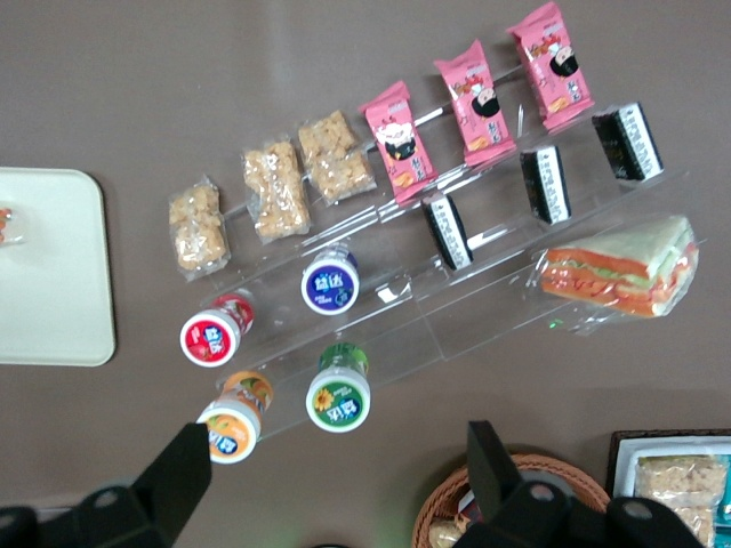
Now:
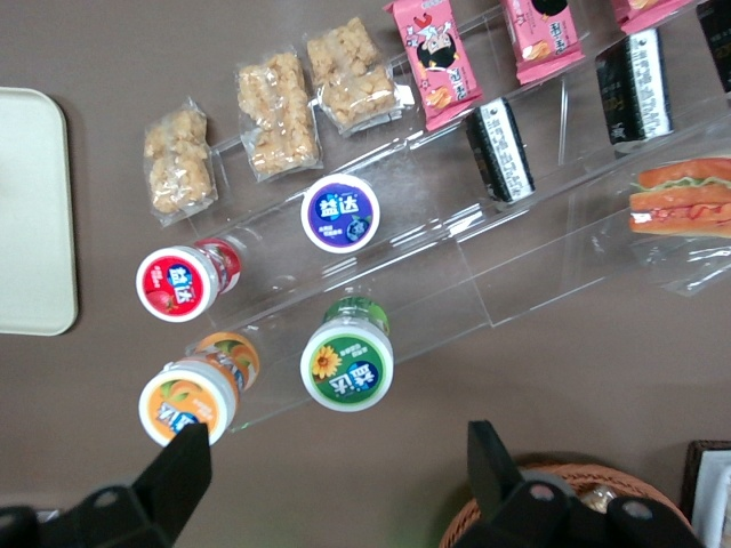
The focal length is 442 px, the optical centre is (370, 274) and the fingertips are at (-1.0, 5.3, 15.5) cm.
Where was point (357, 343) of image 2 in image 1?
[344, 386]
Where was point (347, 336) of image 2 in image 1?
[337, 382]
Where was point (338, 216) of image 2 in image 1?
[328, 289]
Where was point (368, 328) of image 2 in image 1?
[352, 375]
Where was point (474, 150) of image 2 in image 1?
[429, 228]
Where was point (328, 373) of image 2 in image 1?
[325, 407]
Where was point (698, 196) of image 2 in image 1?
[579, 275]
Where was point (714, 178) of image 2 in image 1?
[587, 264]
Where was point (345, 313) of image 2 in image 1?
[335, 362]
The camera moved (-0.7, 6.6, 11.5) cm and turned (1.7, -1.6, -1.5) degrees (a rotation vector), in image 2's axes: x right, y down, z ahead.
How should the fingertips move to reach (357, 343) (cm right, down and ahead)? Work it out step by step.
Same point in image 1: (344, 386)
Lens distortion: small
Corrected for the turn = (344, 386) rotated by (-1.7, 1.6, 1.5) degrees = (353, 399)
Parallax in y = 399 - 343 = 56 px
Pixels from centre = 399 - 274 = 125 px
Depth = (focal length * move down - pixels from centre * move ahead) / parallax = (442 * 6.6 - 125 * 11.5) / 56 = (2917.2 - 1437.5) / 56 = 1479.7 / 56 = 26.4 cm
Right of the camera = (x - centre x) * depth / focal length = (357 - 370) * 26.4 / 442 = -0.8 cm
Down from the camera = (y - centre y) * depth / focal length = (343 - 274) * 26.4 / 442 = 4.1 cm
From the fingertips = (right, down, depth) - fingertips = (-0.8, 4.1, 26.4) - (-1.0, 5.3, 15.5) = (0.2, -1.2, 10.9) cm
Is that point where the fingertips would close? no
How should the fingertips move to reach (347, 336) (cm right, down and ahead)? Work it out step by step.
Same point in image 1: (337, 382)
Lens distortion: small
Corrected for the turn = (337, 382) rotated by (-1.7, 1.6, 1.5) degrees = (346, 395)
Parallax in y = 395 - 336 = 59 px
Pixels from centre = 395 - 274 = 121 px
Depth = (focal length * move down - pixels from centre * move ahead) / parallax = (442 * 6.6 - 121 * 11.5) / 59 = (2917.2 - 1391.5) / 59 = 1525.7 / 59 = 25.9 cm
Right of the camera = (x - centre x) * depth / focal length = (347 - 370) * 25.9 / 442 = -1.3 cm
Down from the camera = (y - centre y) * depth / focal length = (336 - 274) * 25.9 / 442 = 3.6 cm
From the fingertips = (right, down, depth) - fingertips = (-1.3, 3.6, 25.9) - (-1.0, 5.3, 15.5) = (-0.3, -1.7, 10.4) cm
Is that point where the fingertips would close? no
